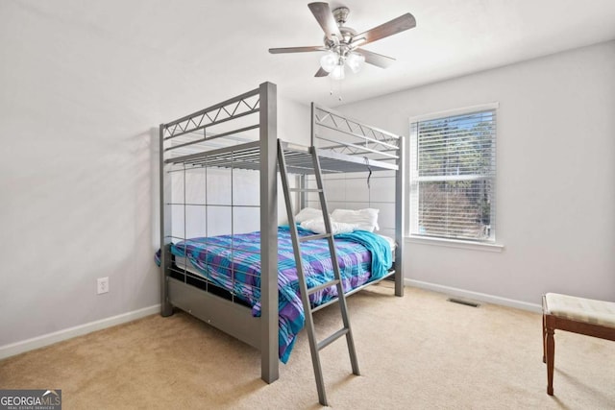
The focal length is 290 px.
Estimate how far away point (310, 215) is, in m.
3.89
